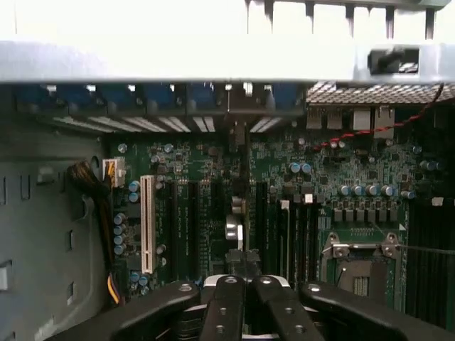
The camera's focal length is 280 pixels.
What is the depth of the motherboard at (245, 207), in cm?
26.0
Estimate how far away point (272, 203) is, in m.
0.257
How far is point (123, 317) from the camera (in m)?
0.083
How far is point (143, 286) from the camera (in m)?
0.258
